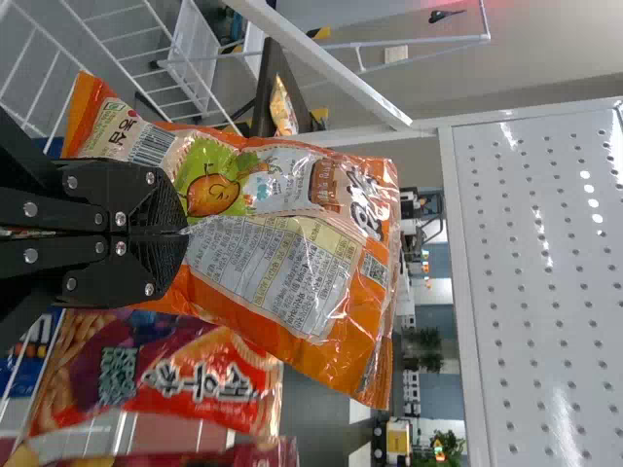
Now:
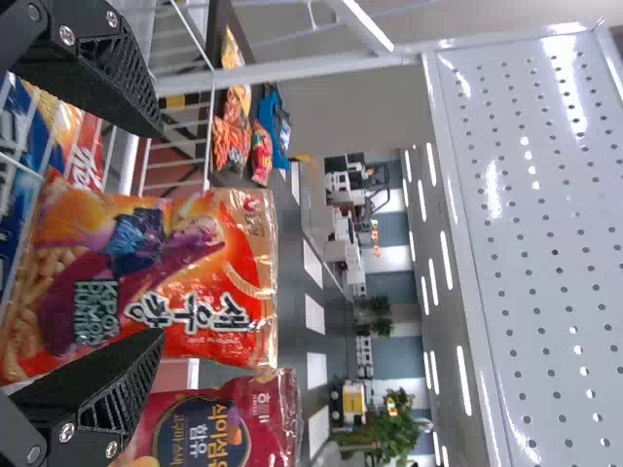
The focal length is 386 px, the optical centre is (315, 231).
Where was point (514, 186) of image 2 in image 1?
[523, 269]
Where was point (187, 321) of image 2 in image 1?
[195, 389]
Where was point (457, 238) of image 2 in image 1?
[460, 319]
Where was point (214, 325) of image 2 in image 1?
[219, 394]
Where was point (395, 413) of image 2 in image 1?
[443, 457]
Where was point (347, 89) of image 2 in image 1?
hidden
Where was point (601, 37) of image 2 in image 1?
out of view
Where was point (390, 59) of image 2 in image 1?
[410, 133]
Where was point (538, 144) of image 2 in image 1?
[552, 226]
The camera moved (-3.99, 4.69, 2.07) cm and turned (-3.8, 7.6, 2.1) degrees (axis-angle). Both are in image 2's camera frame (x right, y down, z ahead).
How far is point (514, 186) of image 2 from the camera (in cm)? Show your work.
In image 1: (523, 269)
Lens distortion: small
Without the rotation = (523, 269) rotated by (3.8, -7.6, -2.1) degrees = (461, 236)
Shift in x = 461 - 514 = -53 px
Pixels from centre = 461 - 315 = 146 px
Depth = (focal length · move right - pixels from centre · move ahead) / shift = (386 · (-3.99) - 146 · 2.07) / (-53) = (-1540.14 - 302.22) / (-53) = -1842.36 / (-53) = 34.8 cm
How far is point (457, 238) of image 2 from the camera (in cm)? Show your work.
In image 1: (460, 319)
Lens distortion: small
Without the rotation = (460, 319) rotated by (3.8, -7.6, -2.1) degrees = (405, 285)
Shift in x = 405 - 457 = -52 px
Pixels from centre = 405 - 315 = 90 px
Depth = (focal length · move right - pixels from centre · move ahead) / shift = (386 · (-3.99) - 90 · 2.07) / (-52) = (-1540.14 - 186.3) / (-52) = -1726.44 / (-52) = 33.2 cm
